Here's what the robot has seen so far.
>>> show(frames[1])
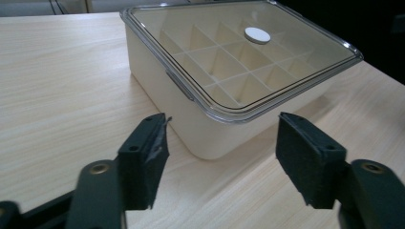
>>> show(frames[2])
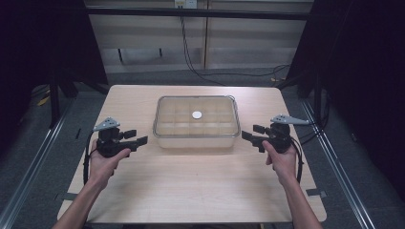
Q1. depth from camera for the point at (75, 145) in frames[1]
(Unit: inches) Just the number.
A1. 8.0

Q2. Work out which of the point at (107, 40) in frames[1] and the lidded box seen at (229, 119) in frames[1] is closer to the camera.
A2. lidded box seen at (229, 119) in frames[1]

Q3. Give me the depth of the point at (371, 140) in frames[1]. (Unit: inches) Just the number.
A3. 12.1

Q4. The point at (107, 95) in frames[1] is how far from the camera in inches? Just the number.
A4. 9.9

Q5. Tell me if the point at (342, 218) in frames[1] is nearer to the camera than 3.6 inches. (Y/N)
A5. Y.

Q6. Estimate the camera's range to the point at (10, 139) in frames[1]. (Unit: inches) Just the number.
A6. 7.6

